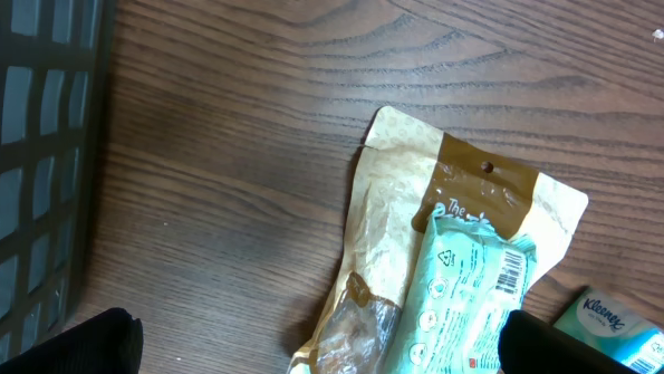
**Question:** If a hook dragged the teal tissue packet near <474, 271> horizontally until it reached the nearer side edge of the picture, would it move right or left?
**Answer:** Right

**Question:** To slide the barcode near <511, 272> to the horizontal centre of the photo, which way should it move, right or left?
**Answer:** Left

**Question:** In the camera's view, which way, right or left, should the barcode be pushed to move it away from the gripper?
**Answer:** Right

